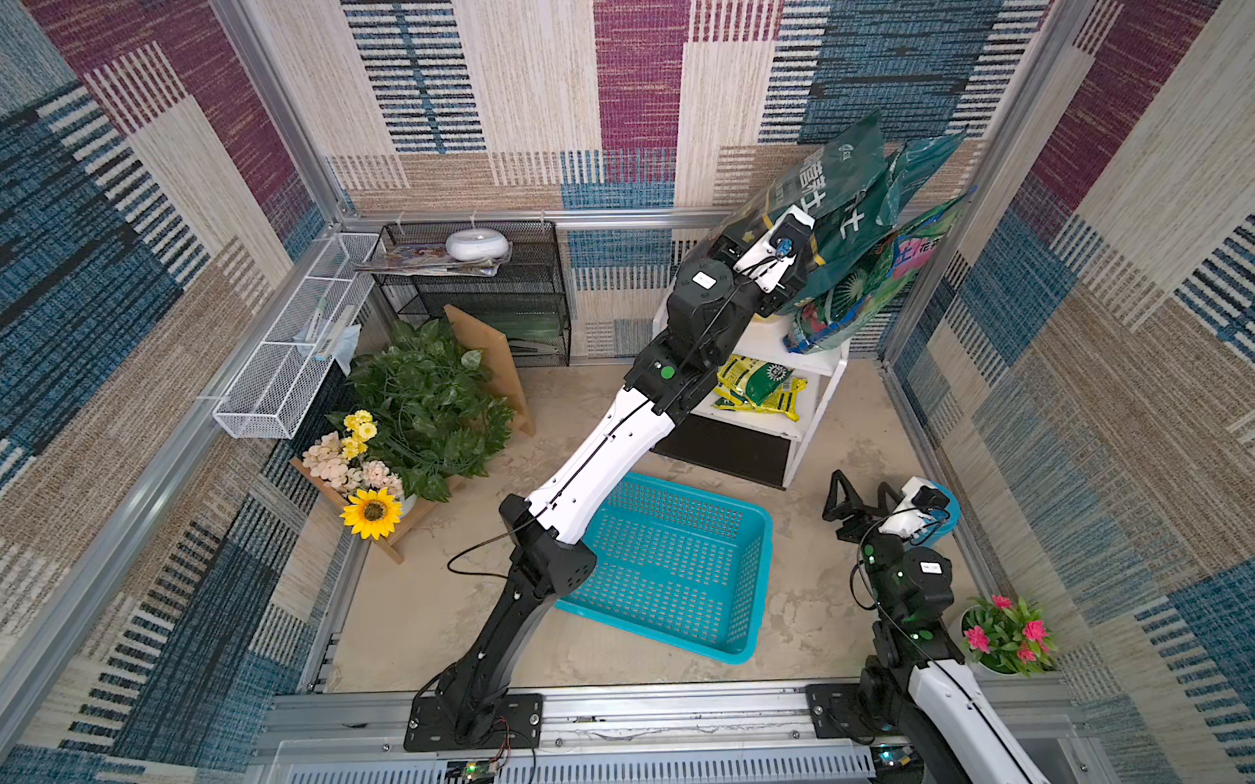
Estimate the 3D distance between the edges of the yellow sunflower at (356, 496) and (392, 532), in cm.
7.3
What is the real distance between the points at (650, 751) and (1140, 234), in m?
0.968
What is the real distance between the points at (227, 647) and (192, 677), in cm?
5.8
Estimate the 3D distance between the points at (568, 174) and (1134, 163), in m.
0.818
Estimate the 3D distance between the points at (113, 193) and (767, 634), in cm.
104.9
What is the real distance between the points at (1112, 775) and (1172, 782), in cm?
8.8
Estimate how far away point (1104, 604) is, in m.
0.708
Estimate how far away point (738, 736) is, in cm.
74.0
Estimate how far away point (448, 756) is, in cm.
72.5
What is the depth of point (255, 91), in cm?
75.8
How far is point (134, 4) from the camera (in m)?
0.574
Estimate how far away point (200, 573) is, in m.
0.650
